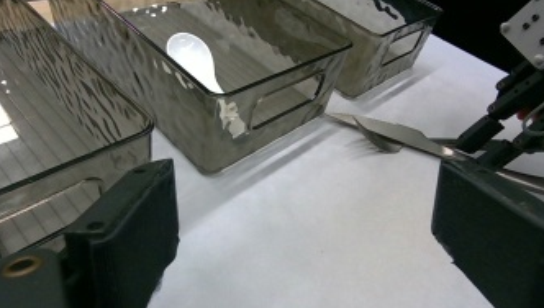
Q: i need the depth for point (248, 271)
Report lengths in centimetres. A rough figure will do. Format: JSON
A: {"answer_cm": 22}
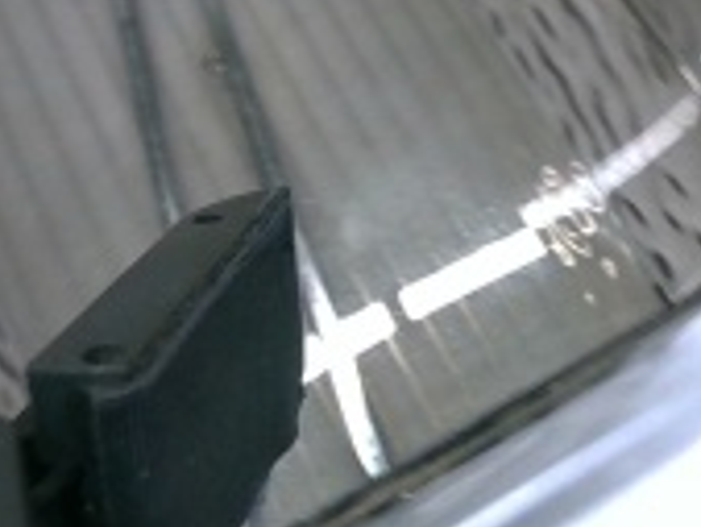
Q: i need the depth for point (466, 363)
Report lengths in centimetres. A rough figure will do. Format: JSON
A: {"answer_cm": 23}
